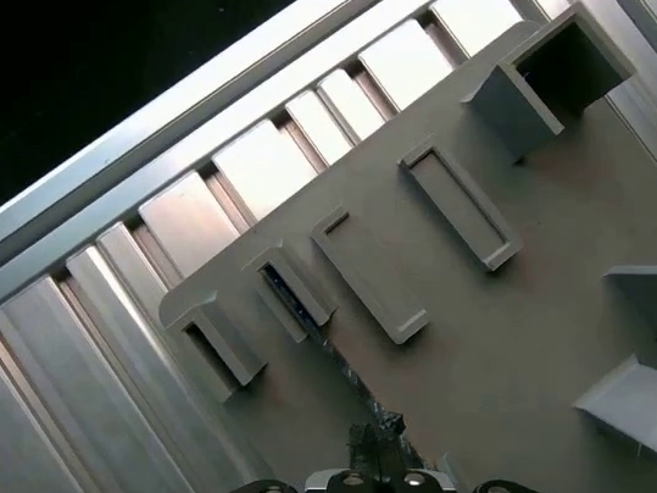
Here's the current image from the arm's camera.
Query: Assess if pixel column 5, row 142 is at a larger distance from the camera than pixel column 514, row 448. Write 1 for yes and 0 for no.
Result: 1
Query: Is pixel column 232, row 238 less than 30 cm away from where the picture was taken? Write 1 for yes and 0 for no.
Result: 1
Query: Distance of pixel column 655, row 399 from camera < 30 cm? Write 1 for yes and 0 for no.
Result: 1
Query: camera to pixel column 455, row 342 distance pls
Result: 20.0 cm
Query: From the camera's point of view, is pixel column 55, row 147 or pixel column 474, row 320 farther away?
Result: Pixel column 55, row 147
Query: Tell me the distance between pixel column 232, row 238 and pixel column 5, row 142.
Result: 108.5 cm
